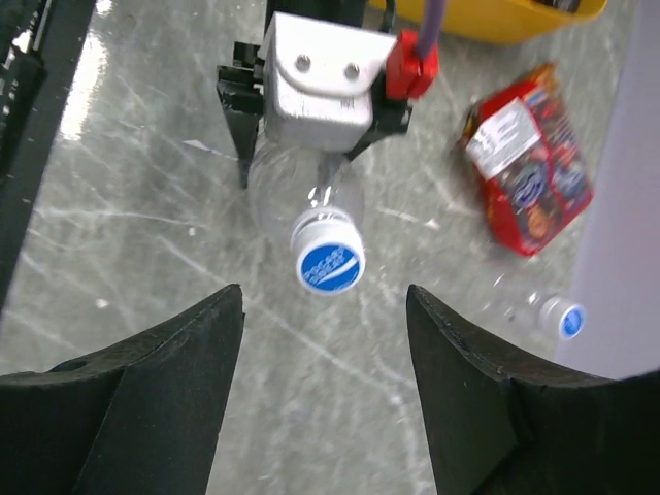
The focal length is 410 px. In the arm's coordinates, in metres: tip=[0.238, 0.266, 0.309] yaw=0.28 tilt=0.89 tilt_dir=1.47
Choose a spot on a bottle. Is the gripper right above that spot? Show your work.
Bottle: at (307, 197)
Going straight down, the gripper lands at: (302, 286)
Gap right in the picture ~ 0.012 m
Gap up in the picture ~ 0.038 m
Picture right, in the arm's axes = (cos(yaw), sin(yaw)) = (cos(0.28), sin(0.28)) = (0.961, 0.276)
Picture up, in the arm's axes = (-sin(yaw), cos(yaw)) = (-0.276, 0.961)
Move = gap right * picture right + gap up * picture up = 0.012 * (0.961, 0.276) + 0.038 * (-0.276, 0.961) = (0.001, 0.040) m
Target = tip + move = (0.238, 0.266) + (0.001, 0.040) = (0.239, 0.306) m
Length of the move = sqrt(0.001**2 + 0.040**2) = 0.040 m
Lined up (within 0.02 m)? 0.040 >= 0.02, so no
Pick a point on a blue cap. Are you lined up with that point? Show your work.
Blue cap: at (330, 258)
Going straight down, the gripper lands at: (302, 286)
Gap right in the picture ~ 0.010 m
Gap up in the picture ~ 0.012 m
Picture right, in the arm's axes = (cos(yaw), sin(yaw)) = (cos(0.28), sin(0.28)) = (0.961, 0.276)
Picture up, in the arm's axes = (-sin(yaw), cos(yaw)) = (-0.276, 0.961)
Move = gap right * picture right + gap up * picture up = 0.010 * (0.961, 0.276) + 0.012 * (-0.276, 0.961) = (0.006, 0.014) m
Target = tip + move = (0.238, 0.266) + (0.006, 0.014) = (0.244, 0.280) m
Length of the move = sqrt(0.006**2 + 0.014**2) = 0.015 m
Lined up (within 0.02 m)? 0.015 < 0.02, so yes
